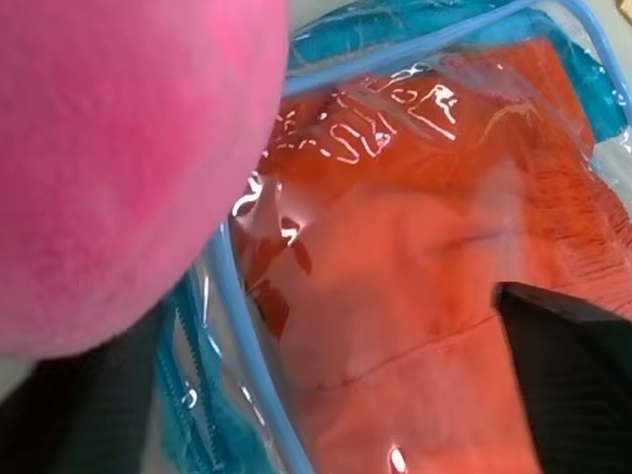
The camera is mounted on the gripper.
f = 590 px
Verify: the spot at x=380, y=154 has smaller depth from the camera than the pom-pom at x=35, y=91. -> No
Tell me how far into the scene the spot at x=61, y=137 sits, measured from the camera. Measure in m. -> 0.054 m
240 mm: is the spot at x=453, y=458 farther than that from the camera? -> No
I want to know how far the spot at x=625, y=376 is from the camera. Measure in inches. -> 2.6 in
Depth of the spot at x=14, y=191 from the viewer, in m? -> 0.054 m
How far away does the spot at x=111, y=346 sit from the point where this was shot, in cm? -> 7.0 cm
